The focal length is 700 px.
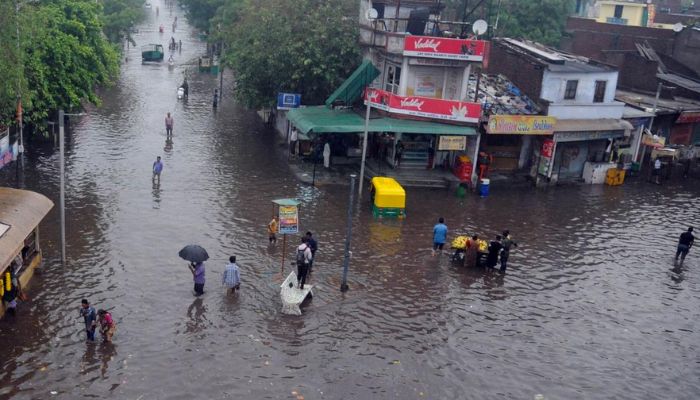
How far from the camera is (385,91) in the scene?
34.3 metres

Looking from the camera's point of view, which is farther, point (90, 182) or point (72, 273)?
point (90, 182)

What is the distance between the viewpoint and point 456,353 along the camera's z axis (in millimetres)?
17562

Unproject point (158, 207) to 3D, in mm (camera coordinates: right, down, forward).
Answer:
(-7276, 285, 26703)

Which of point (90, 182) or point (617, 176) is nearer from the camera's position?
point (90, 182)

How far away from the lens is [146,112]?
44500 mm

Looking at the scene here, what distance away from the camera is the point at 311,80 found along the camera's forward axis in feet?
124

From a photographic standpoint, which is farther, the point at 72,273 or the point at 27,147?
the point at 27,147

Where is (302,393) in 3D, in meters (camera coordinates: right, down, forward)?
(-1.03, 4.20, 15.24)

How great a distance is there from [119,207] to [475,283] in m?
13.5

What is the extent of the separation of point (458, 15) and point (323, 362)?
150ft

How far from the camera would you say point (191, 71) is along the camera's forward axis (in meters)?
66.5

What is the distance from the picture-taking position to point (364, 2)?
3653 centimetres

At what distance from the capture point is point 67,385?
14.8 metres

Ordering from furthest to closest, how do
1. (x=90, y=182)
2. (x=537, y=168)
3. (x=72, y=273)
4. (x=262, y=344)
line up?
(x=537, y=168) > (x=90, y=182) > (x=72, y=273) > (x=262, y=344)

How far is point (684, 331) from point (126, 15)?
176 ft

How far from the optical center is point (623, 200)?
1310 inches

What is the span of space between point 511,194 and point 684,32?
102 feet

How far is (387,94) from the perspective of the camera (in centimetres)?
3253

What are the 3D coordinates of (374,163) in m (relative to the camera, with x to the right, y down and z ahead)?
(1.22, -1.82, 35.06)

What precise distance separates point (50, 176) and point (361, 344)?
1801 cm

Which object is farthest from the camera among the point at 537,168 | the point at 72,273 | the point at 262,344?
the point at 537,168

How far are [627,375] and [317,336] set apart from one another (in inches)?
303
